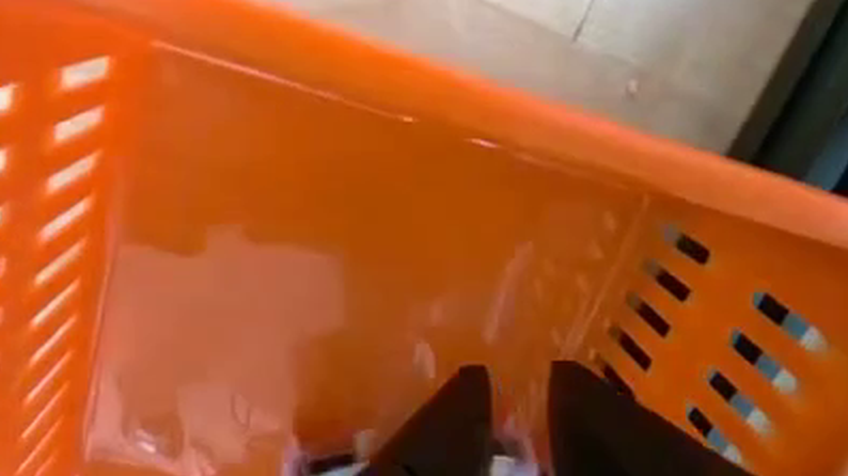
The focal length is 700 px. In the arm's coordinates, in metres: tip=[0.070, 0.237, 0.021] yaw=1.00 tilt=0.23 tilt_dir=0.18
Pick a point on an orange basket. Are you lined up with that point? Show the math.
Orange basket: at (402, 161)
Where the gripper would land: (480, 289)
Gap right in the image ≈ -0.014 m
Gap up in the image ≈ 0.027 m
Image right, in the arm's axes = (cos(yaw), sin(yaw)) = (cos(1.00), sin(1.00)) = (0.540, 0.841)
Image up, in the arm's axes = (-sin(yaw), cos(yaw)) = (-0.841, 0.540)
Move = gap right × image right + gap up × image up = -0.014 × (0.540, 0.841) + 0.027 × (-0.841, 0.540) = (-0.030, 0.003) m
Target = tip + move = (0.070, 0.237) + (-0.030, 0.003) = (0.040, 0.240) m
Length of the move = √((-0.030)² + 0.003²) = 0.030 m
Lined up (within 0.02 m)? 0.030 ≥ 0.02, so no
